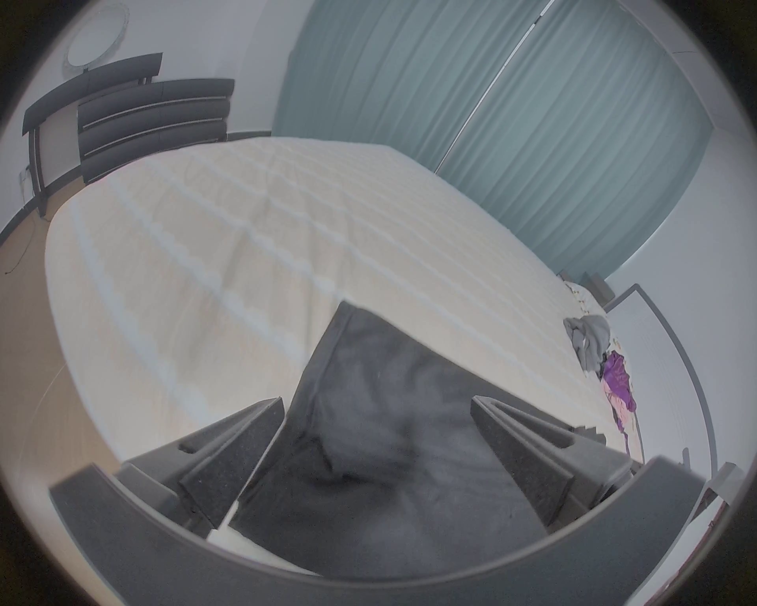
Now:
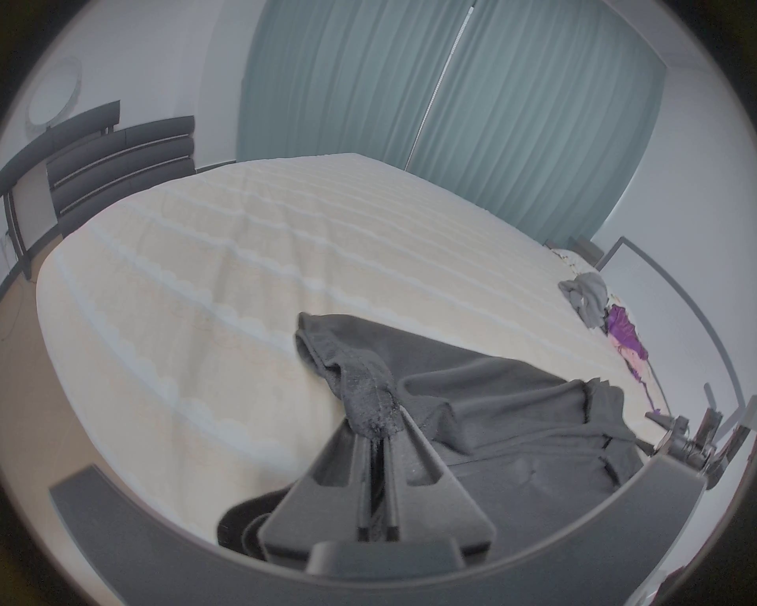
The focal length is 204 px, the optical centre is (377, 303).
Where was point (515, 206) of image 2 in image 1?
[536, 230]
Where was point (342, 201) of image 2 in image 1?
[367, 197]
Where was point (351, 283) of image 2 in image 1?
[362, 288]
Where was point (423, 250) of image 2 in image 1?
[438, 264]
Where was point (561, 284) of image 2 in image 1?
[566, 321]
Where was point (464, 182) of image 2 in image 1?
[491, 197]
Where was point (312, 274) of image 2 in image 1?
[324, 273]
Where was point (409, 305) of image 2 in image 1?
[414, 321]
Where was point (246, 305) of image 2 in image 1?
[253, 295]
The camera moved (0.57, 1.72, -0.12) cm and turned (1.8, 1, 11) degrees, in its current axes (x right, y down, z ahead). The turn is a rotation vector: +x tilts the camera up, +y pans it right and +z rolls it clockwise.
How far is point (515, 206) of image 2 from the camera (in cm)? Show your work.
In image 1: (536, 230)
Lens distortion: too large to triangulate
Estimated depth ≈ 128.1 cm
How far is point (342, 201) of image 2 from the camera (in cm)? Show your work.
In image 1: (367, 197)
Lens distortion: too large to triangulate
Estimated depth ≈ 38.9 cm
